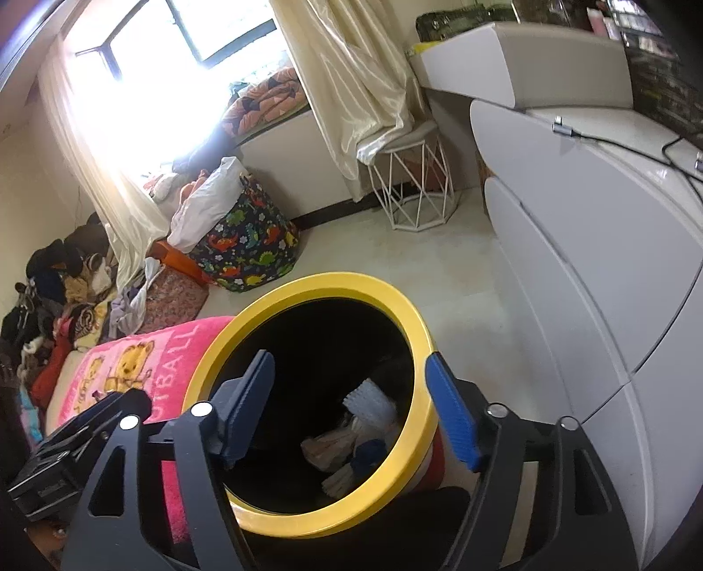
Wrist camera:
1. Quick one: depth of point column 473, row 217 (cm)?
Approximately 109.0 cm.
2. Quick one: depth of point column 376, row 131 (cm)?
Approximately 101.6 cm.
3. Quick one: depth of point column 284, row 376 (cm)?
Approximately 34.9 cm.
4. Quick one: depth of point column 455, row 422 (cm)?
Approximately 7.7 cm.
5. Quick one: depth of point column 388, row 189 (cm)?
Approximately 105.7 cm.
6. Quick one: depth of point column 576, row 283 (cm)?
Approximately 27.2 cm.
